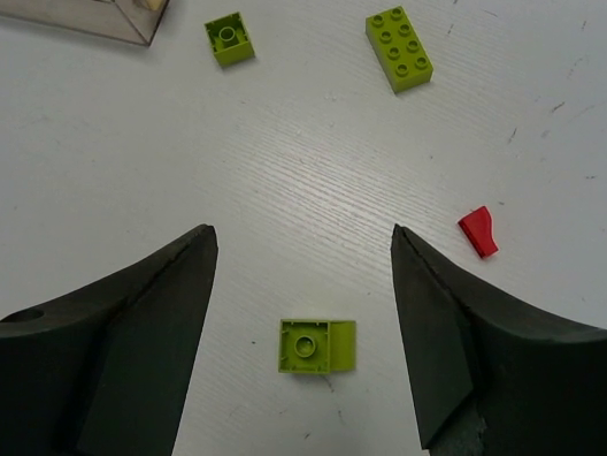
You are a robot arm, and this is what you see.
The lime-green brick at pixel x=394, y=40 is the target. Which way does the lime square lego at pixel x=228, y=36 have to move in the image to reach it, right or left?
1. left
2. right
2. right
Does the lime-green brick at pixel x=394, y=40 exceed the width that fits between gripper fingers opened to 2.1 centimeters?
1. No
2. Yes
2. Yes
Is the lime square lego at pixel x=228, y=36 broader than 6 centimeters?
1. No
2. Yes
1. No
